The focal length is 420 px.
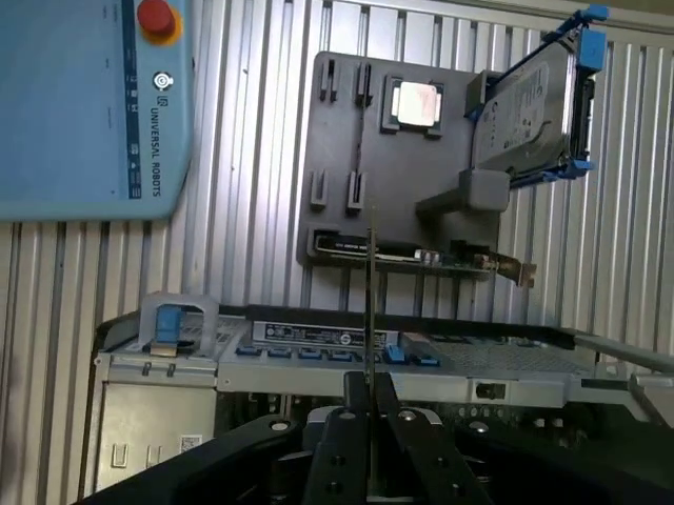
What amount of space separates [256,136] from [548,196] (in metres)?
0.320

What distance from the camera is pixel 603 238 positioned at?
0.458 meters

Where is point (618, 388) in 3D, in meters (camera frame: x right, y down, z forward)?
(0.202, 0.094, 0.293)

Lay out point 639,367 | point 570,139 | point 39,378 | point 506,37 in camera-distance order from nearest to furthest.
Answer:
1. point 570,139
2. point 639,367
3. point 39,378
4. point 506,37

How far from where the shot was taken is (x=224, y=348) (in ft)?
0.917

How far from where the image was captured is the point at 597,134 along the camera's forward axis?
0.460 meters

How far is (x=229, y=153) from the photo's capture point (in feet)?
1.354

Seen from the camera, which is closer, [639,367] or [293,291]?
[639,367]

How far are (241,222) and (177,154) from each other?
8.7cm

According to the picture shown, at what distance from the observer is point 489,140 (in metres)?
0.399

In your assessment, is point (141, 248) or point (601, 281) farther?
point (601, 281)

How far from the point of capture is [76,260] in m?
0.395

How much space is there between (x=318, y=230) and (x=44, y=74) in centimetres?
28.1

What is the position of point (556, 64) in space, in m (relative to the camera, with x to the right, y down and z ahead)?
(0.165, -0.144, 0.307)

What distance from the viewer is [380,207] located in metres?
0.424

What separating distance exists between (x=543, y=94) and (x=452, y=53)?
0.512 ft

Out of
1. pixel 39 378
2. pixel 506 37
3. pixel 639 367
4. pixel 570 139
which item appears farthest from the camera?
pixel 506 37

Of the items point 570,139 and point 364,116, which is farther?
point 364,116

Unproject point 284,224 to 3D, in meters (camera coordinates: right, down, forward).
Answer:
(-0.052, -0.033, 0.420)

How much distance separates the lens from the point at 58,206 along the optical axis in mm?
368

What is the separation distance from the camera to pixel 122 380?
24.0 centimetres

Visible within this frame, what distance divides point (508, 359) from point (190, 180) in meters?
0.332

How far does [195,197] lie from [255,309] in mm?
126
